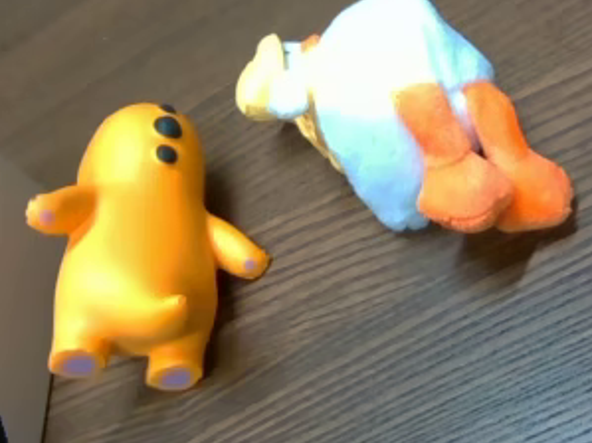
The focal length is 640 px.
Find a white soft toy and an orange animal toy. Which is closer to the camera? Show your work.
White soft toy: pixel (391, 97), depth: about 22.6 cm
Orange animal toy: pixel (147, 244), depth: about 25.6 cm
Comparison: 22.6 < 25.6
Answer: white soft toy
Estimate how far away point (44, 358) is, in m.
0.318
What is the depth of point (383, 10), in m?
0.239
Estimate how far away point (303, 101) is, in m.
0.271
